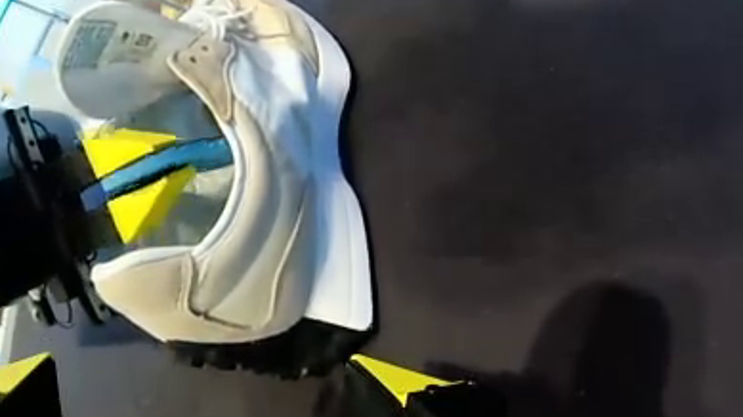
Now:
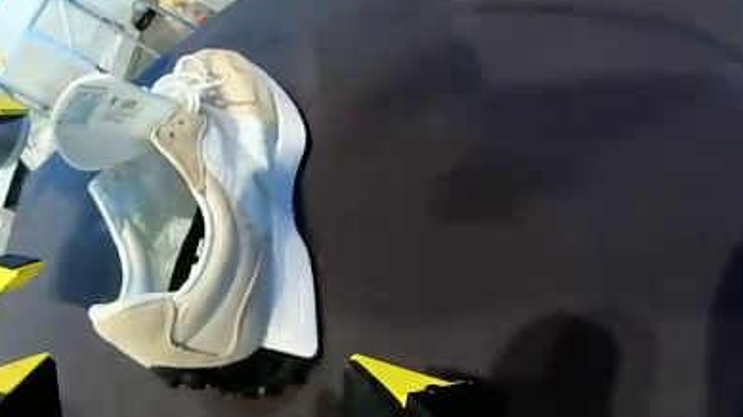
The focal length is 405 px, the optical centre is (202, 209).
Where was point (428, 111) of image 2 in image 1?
[464, 49]
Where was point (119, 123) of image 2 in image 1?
moved
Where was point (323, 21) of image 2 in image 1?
out of view
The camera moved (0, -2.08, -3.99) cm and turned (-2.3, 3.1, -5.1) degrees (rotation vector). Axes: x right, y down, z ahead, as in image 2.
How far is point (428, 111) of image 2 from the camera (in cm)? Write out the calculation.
Same point in image 1: (464, 49)
Lens distortion: too large to triangulate
Depth: about 21.7 cm
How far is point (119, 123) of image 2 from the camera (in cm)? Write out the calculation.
Same point in image 1: it moved, so can't triangulate
Depth: about 25.1 cm
